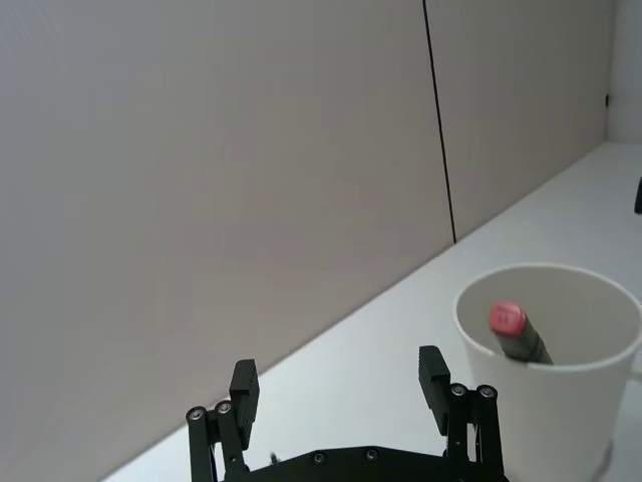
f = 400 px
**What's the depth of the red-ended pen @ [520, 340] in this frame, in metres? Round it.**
0.16m

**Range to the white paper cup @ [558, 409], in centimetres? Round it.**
18cm

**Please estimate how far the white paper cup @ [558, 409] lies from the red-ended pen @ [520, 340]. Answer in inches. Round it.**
2in

